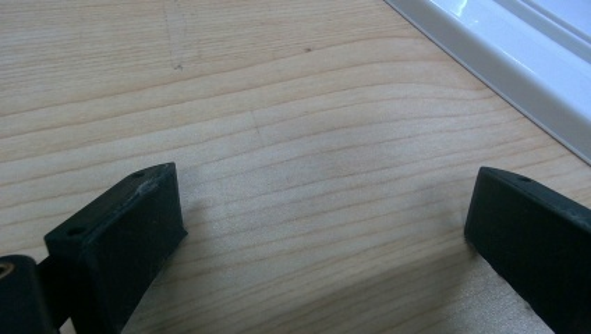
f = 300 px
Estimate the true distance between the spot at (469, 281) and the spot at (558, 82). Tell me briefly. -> Around 83mm.
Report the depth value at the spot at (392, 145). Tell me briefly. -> 110mm from the camera.
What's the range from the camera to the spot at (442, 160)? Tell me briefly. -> Somewhere near 108mm.
